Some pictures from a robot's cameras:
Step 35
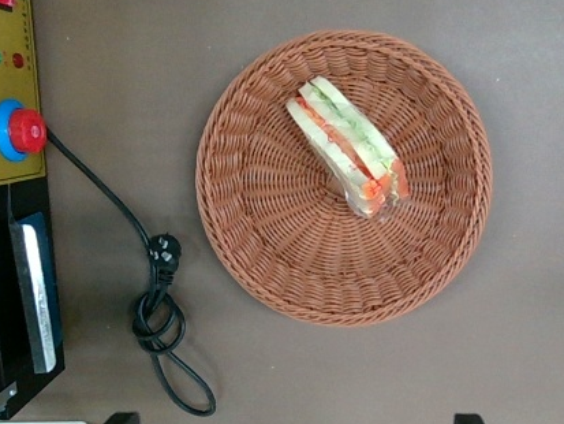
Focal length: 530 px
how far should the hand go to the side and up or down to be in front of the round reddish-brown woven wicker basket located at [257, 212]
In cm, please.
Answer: Left by 7.6 cm / up by 2.6 cm
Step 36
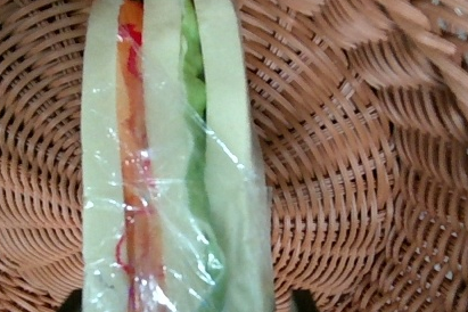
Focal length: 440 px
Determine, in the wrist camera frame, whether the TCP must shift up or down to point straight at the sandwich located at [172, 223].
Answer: Up
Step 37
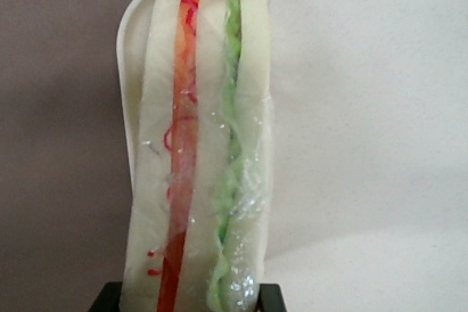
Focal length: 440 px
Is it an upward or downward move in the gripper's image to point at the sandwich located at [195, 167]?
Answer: Up
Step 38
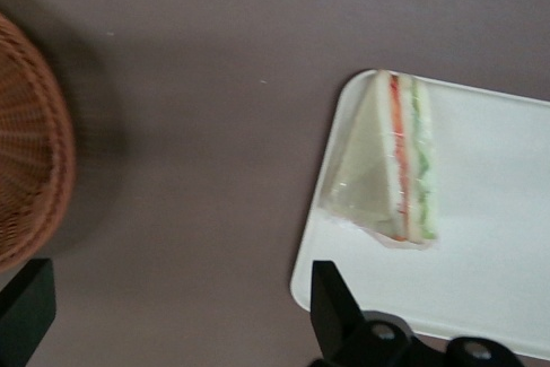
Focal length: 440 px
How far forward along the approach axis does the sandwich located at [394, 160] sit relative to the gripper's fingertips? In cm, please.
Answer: 18.9 cm
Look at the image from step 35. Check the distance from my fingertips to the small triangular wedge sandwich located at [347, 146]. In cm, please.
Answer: 33.6 cm
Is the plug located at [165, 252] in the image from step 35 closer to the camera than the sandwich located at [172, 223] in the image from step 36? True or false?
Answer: False
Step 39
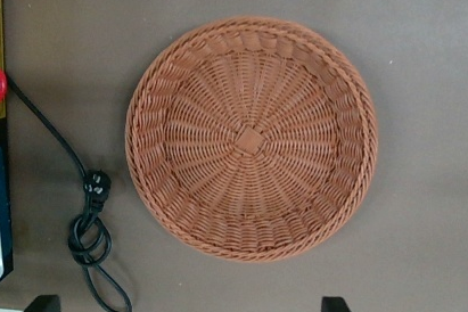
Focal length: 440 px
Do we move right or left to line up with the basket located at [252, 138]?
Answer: Right
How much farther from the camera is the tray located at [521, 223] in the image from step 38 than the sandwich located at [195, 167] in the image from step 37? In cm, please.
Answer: 28.7 cm
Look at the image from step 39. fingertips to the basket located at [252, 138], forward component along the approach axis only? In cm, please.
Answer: 39.2 cm
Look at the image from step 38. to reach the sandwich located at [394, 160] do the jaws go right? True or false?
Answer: True
